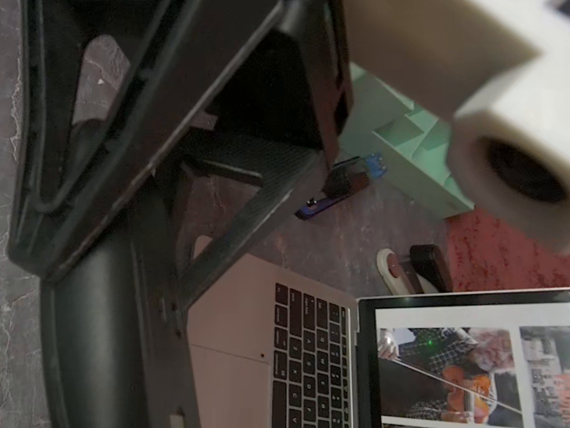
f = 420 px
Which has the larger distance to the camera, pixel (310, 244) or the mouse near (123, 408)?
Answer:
Pixel (310, 244).
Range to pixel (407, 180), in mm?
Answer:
Approximately 621 millimetres.
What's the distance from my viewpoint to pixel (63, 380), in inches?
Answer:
Approximately 3.0 inches.
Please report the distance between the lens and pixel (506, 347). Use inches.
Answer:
Approximately 16.5 inches.
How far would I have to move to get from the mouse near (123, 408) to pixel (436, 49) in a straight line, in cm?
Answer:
Approximately 10.3 centimetres.
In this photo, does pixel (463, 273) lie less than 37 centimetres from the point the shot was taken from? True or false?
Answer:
False.
